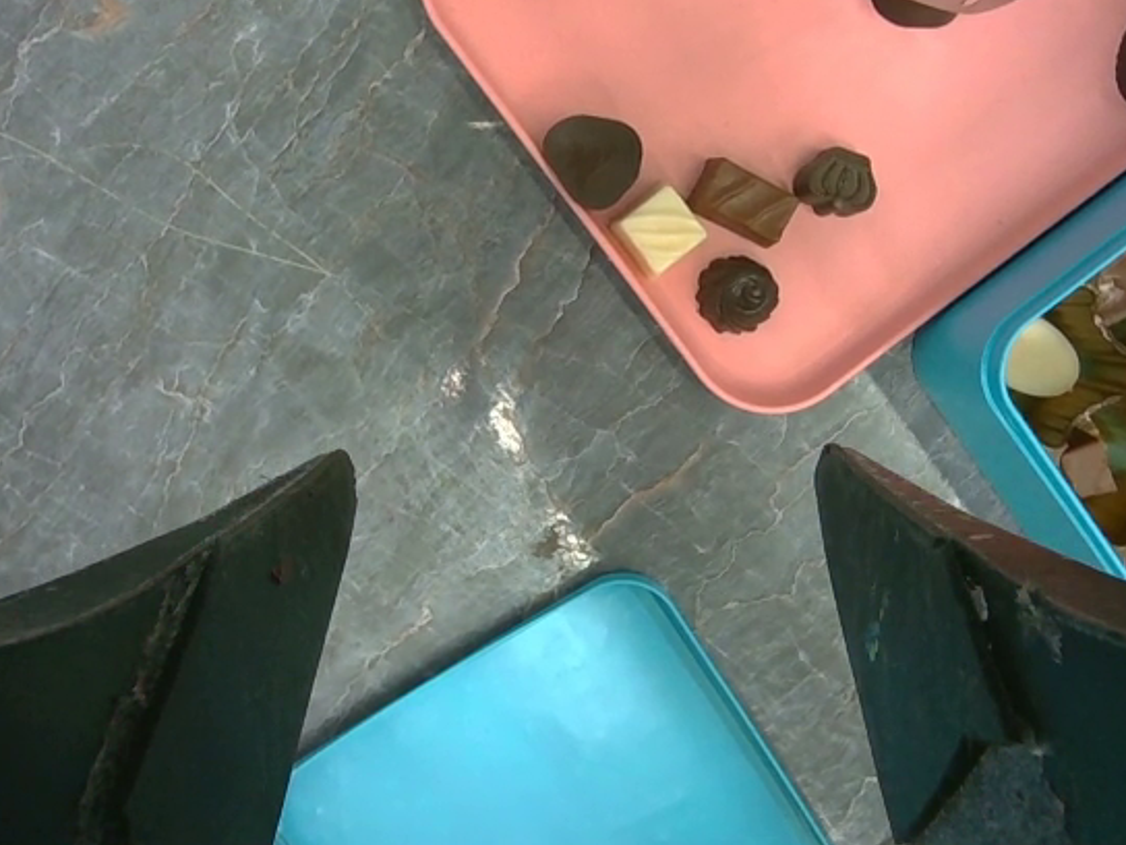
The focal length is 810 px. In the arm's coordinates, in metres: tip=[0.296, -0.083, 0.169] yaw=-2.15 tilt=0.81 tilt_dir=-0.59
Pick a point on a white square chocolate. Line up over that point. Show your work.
White square chocolate: at (657, 228)
Spot straight below the gripper: (586, 384)
Offset right in the image ~ 0.025 m
Offset up in the image ~ 0.056 m
Image right, in the arm's axes = (cos(yaw), sin(yaw)) = (cos(-2.15), sin(-2.15)) = (-0.547, -0.837)
Image up, in the arm's axes = (-sin(yaw), cos(yaw)) = (0.837, -0.547)
Move = offset right * image right + offset up * image up = 0.025 * (-0.547, -0.837) + 0.056 * (0.837, -0.547) = (0.033, -0.052) m
New position = tip + move = (0.296, -0.083) + (0.033, -0.052) = (0.329, -0.135) m
Distance to move = sqrt(0.033**2 + (-0.052)**2) = 0.062 m
Already lined up (within 0.02 m)? 0.062 >= 0.02, so no
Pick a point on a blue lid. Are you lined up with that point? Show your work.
Blue lid: at (588, 736)
Spot straight below the gripper: (586, 384)
Offset right in the image ~ 0.000 m
Offset up in the image ~ -0.140 m
Image right, in the arm's axes = (cos(yaw), sin(yaw)) = (cos(-2.15), sin(-2.15)) = (-0.547, -0.837)
Image up, in the arm's axes = (-sin(yaw), cos(yaw)) = (0.837, -0.547)
Move = offset right * image right + offset up * image up = 0.000 * (-0.547, -0.837) + (-0.140) * (0.837, -0.547) = (-0.117, 0.077) m
New position = tip + move = (0.296, -0.083) + (-0.117, 0.077) = (0.179, -0.006) m
Distance to move = sqrt((-0.117)**2 + 0.077**2) = 0.140 m
Lined up (within 0.02 m)? 0.140 >= 0.02, so no
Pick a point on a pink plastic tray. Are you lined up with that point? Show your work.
Pink plastic tray: at (708, 19)
Spot straight below the gripper: (586, 384)
Offset right in the image ~ 0.045 m
Offset up in the image ~ 0.132 m
Image right, in the arm's axes = (cos(yaw), sin(yaw)) = (cos(-2.15), sin(-2.15)) = (-0.547, -0.837)
Image up, in the arm's axes = (-sin(yaw), cos(yaw)) = (0.837, -0.547)
Move = offset right * image right + offset up * image up = 0.045 * (-0.547, -0.837) + 0.132 * (0.837, -0.547) = (0.086, -0.110) m
New position = tip + move = (0.296, -0.083) + (0.086, -0.110) = (0.382, -0.193) m
Distance to move = sqrt(0.086**2 + (-0.110)**2) = 0.140 m
Lined up (within 0.02 m)? 0.140 >= 0.02, so no
